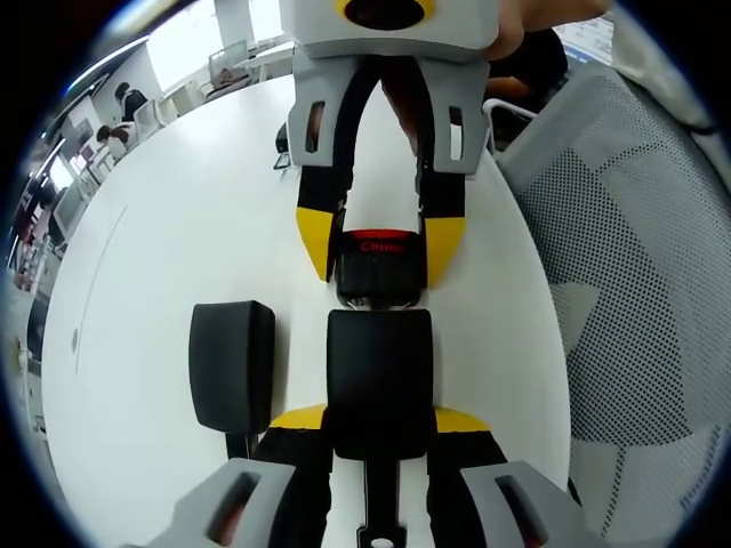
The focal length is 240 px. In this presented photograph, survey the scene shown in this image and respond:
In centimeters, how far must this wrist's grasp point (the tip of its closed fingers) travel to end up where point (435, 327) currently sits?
5.5

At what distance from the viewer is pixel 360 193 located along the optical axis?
18.4 centimetres

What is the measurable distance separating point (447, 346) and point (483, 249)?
0.255ft

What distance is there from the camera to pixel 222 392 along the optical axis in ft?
0.318

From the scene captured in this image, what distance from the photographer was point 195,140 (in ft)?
0.864

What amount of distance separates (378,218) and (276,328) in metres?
0.105

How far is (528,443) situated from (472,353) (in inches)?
2.93

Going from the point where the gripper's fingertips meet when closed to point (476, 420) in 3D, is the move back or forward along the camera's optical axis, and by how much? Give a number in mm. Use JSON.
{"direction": "back", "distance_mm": 33}

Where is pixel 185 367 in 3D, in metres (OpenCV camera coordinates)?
(-0.136, 0.054, 0.127)

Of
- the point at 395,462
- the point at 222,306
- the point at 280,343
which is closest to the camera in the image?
the point at 395,462

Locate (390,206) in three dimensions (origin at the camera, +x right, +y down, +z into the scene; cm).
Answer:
(1.1, -6.6, 17.8)

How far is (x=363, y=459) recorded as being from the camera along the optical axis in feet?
0.290

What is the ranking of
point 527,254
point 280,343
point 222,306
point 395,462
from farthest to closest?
point 527,254 → point 280,343 → point 222,306 → point 395,462

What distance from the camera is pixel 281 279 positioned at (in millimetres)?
153

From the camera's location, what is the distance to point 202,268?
158 millimetres

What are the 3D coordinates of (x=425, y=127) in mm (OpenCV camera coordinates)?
(24, -81, 97)

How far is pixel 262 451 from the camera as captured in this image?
0.062m

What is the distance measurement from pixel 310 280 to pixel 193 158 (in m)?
0.302

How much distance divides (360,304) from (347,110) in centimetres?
10.7

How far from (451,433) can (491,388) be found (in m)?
0.062

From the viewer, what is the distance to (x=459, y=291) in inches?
5.86

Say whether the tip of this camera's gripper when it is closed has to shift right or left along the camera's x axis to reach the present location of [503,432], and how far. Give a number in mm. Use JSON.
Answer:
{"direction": "right", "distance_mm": 72}

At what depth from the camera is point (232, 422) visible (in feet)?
0.311

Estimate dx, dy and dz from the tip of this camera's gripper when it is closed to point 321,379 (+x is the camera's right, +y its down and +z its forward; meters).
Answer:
(-0.034, -0.009, 0.012)

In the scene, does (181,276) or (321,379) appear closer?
(321,379)

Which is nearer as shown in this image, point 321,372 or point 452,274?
point 321,372

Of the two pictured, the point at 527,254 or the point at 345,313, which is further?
the point at 527,254
